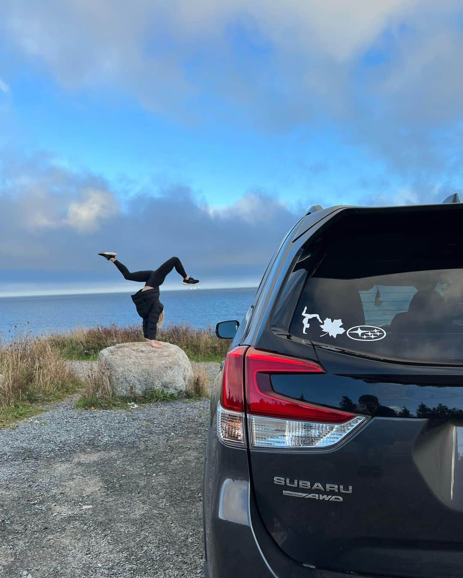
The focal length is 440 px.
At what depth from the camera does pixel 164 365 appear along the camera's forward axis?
7.12 m

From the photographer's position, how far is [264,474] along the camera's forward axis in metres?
1.37

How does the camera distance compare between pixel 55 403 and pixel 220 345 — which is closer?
pixel 55 403

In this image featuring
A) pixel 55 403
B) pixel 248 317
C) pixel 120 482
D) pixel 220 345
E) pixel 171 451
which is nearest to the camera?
pixel 248 317

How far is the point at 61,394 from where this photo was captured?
7.15m

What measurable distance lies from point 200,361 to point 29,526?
10.1 m

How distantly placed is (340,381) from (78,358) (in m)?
13.7

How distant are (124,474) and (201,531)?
117 cm

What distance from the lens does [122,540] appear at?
2.80 m

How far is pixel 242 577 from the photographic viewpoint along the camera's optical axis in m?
1.34

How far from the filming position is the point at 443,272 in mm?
1593

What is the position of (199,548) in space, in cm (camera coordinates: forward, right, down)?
(273, -20, 163)

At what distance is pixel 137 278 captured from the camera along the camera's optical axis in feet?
30.7

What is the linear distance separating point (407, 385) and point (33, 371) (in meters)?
7.24

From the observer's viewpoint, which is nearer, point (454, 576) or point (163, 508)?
point (454, 576)

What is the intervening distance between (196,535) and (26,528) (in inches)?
46.9

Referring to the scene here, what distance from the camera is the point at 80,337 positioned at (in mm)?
15258

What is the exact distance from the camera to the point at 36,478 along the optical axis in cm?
382

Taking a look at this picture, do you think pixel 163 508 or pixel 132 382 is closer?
pixel 163 508

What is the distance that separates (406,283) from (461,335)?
10.9 inches

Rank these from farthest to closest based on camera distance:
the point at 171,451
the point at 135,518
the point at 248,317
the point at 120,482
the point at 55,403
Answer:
the point at 55,403 > the point at 171,451 > the point at 120,482 > the point at 135,518 > the point at 248,317

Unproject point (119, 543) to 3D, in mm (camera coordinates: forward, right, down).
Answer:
(2775, -712, 1623)

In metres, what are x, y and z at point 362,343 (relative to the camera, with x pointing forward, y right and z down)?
(1.42, 0.43, 0.18)
